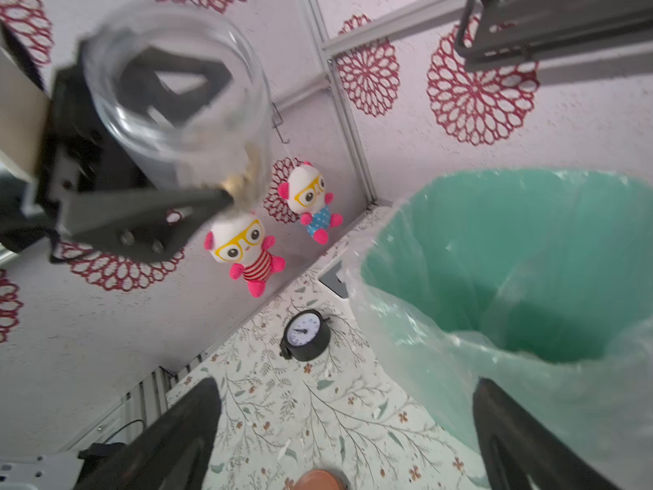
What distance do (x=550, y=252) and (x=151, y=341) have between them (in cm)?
79.8

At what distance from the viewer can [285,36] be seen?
66.0 cm

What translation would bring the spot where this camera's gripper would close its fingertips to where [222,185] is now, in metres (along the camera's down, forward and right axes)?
(-0.081, 0.068, -0.068)

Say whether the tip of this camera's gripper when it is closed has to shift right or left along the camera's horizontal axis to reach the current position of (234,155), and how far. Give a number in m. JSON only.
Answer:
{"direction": "left", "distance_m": 0.057}

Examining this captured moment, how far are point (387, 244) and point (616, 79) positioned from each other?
1.321 feet

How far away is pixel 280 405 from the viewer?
495 millimetres

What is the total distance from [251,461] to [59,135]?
46.9cm

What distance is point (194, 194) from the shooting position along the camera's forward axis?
0.523 ft

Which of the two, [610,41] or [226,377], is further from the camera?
[226,377]

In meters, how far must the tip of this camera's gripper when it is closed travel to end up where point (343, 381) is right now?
0.418

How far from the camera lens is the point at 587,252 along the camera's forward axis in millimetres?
262

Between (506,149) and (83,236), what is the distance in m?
0.617

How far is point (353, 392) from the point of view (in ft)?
1.492

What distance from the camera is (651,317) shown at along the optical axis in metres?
0.136

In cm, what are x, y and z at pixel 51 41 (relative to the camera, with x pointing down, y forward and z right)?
(-30.6, 47.0, -44.0)

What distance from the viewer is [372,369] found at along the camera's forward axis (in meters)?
0.471

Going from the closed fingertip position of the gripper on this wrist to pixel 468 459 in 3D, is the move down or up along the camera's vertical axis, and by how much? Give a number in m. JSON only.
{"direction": "down", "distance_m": 0.199}

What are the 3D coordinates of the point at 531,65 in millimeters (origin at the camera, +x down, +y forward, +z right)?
(-267, 406, 327)

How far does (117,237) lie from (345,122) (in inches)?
28.91

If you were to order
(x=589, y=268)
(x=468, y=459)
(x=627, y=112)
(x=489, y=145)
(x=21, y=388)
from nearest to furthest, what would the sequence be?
(x=589, y=268)
(x=468, y=459)
(x=627, y=112)
(x=489, y=145)
(x=21, y=388)

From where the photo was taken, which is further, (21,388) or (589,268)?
(21,388)

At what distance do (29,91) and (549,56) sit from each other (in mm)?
491

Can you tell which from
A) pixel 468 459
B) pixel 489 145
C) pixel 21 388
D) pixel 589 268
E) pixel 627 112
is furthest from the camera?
pixel 21 388

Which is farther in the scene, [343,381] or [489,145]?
[489,145]

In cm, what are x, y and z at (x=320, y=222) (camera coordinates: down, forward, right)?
(-5.9, 76.2, -1.1)

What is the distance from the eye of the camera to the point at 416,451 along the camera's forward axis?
1.182ft

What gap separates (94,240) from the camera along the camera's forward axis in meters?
0.153
